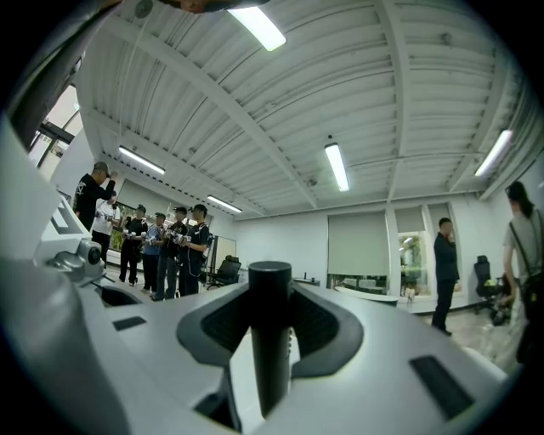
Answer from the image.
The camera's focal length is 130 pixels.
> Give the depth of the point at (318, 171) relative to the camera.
2.362 m
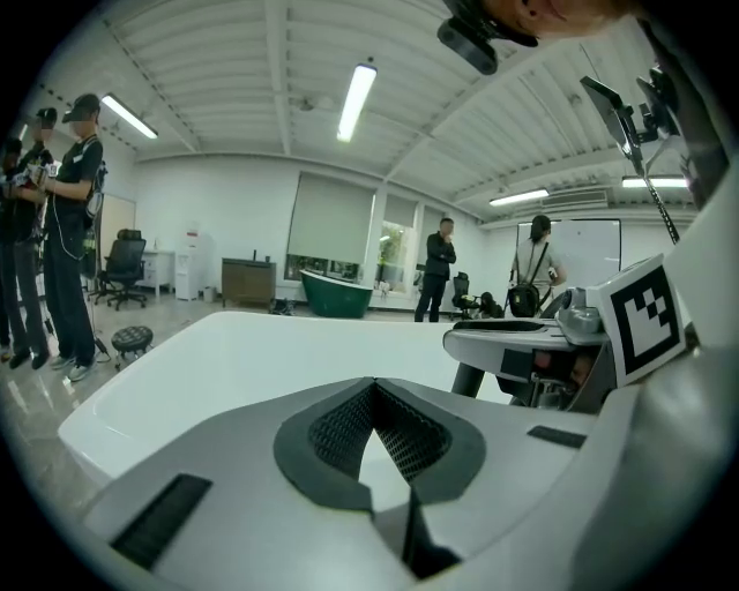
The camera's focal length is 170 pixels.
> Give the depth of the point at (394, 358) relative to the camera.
0.561 m
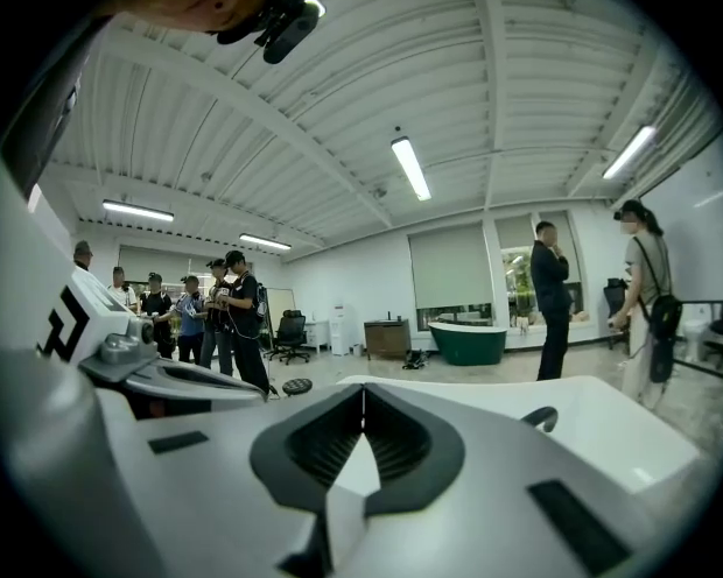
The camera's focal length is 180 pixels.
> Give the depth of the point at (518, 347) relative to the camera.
2.413 m
